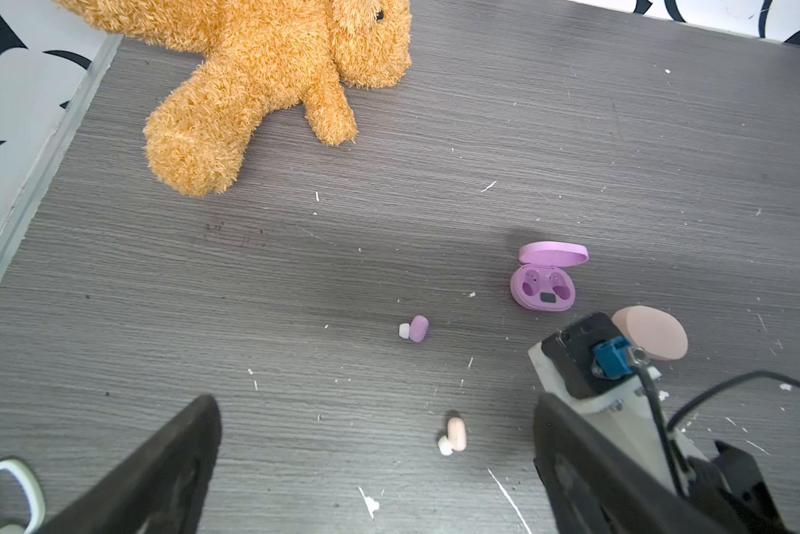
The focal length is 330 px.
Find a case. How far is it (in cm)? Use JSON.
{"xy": [545, 279], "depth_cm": 31.1}
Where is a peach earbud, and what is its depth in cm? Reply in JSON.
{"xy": [454, 435], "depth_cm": 25.9}
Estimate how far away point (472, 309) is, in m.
0.31
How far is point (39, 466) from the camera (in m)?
0.23
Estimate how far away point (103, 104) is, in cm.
34.2
